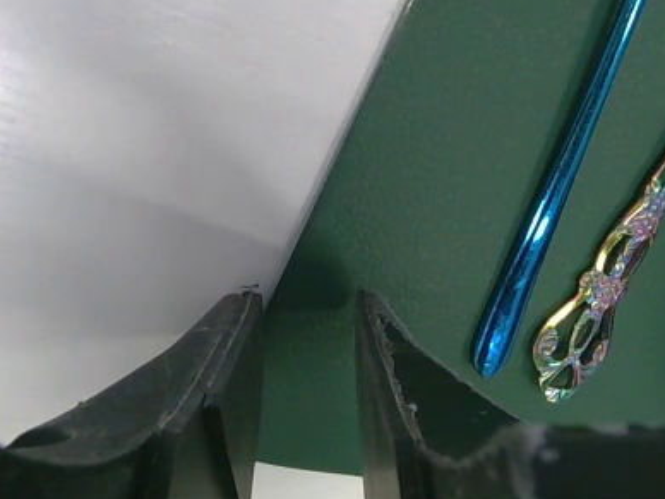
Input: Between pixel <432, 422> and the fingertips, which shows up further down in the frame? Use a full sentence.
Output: In the frame, pixel <432, 422> appears further down.
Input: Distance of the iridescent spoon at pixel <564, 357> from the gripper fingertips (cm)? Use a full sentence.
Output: The iridescent spoon at pixel <564, 357> sits 7.9 cm from the gripper's fingertips.
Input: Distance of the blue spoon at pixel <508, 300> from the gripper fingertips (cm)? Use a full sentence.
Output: The blue spoon at pixel <508, 300> sits 5.3 cm from the gripper's fingertips.
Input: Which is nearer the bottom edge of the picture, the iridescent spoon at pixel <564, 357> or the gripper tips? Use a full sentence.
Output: The iridescent spoon at pixel <564, 357> is nearer the bottom of the picture than the gripper tips.
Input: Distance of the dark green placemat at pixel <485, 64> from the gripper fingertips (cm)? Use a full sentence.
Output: The dark green placemat at pixel <485, 64> sits 6.3 cm from the gripper's fingertips.
